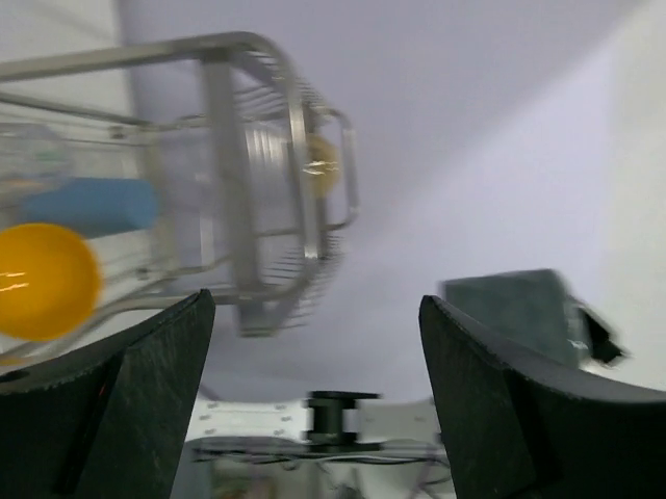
how far do I still have to push forward to be even with the rack at pixel column 244, row 217
Answer:
14.7 cm.
Is the rack at pixel column 244, row 217 right of the gripper or left of it?
Answer:
Left.
